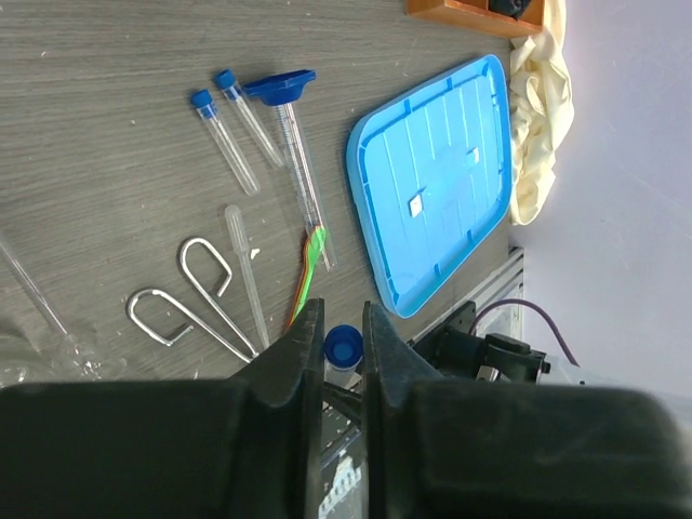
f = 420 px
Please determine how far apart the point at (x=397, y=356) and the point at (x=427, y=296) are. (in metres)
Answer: About 0.449 metres apart.
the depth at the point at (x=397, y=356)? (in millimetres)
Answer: Roughly 94 millimetres from the viewpoint.
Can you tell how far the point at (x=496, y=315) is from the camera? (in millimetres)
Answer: It's 759 millimetres away.
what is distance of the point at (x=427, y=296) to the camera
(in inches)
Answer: Estimated at 21.0 inches.
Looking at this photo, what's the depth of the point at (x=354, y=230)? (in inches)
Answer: The depth is 17.3 inches.
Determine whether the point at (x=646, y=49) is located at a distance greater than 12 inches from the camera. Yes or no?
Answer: Yes
